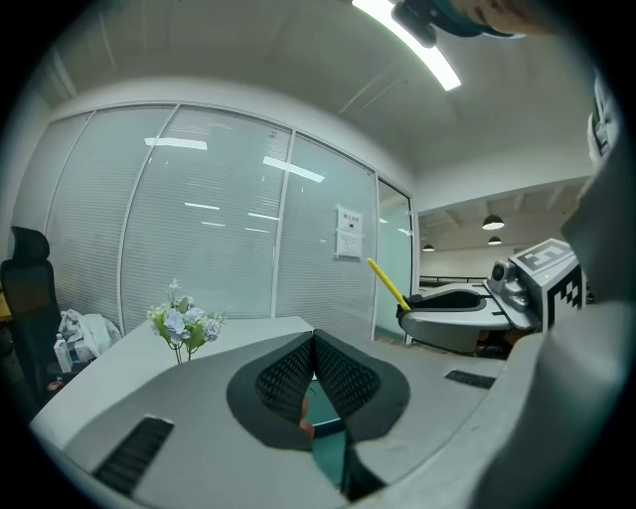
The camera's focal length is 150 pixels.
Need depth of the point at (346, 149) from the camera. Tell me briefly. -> About 5.0 ft.
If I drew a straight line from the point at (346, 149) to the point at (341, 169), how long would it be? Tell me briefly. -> Roughly 1.1 ft.
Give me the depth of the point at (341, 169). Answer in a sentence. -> The depth is 4.8 ft.
